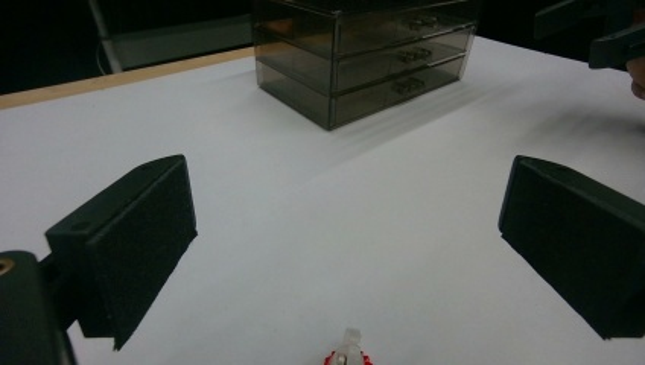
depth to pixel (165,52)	127cm
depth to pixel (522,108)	39cm
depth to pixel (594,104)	40cm
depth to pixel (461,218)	24cm
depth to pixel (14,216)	22cm
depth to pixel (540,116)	37cm
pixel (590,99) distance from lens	42cm
